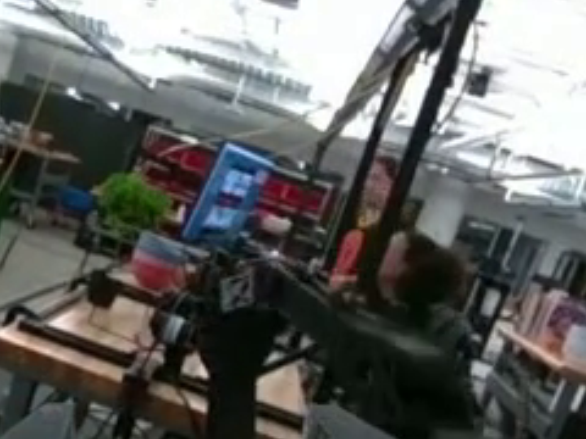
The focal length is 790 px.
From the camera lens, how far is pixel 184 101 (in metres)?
5.902

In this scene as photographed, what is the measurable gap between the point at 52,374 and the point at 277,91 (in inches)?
170.56

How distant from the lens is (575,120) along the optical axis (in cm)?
576.4

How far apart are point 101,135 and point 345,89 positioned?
1785 mm

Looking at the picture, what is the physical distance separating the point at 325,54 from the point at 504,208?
1.639m

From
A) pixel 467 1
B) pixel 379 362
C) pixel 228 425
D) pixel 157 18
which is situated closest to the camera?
pixel 379 362

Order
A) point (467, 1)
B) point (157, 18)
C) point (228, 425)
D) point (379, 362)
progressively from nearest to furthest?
point (379, 362), point (228, 425), point (467, 1), point (157, 18)

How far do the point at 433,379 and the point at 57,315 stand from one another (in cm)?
176.5

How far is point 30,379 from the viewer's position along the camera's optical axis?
73.63 inches

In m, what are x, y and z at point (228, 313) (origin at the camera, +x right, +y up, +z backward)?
(-0.066, -0.095, -0.797)

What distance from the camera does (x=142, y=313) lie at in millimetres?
2568

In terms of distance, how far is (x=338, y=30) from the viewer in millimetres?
5894

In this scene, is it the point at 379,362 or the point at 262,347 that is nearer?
the point at 379,362

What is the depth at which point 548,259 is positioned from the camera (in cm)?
587.6

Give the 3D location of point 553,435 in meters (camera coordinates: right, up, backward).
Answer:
(1.306, -1.117, -4.296)

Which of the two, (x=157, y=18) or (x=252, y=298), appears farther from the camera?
(x=157, y=18)

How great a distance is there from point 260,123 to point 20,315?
4.052 m

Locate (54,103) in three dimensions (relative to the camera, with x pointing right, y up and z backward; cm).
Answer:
(-175.7, 86.8, -574.7)

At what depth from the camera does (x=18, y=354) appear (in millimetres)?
1793

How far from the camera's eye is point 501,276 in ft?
19.338

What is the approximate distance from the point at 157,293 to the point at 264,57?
3.798m

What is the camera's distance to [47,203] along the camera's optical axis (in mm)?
5743
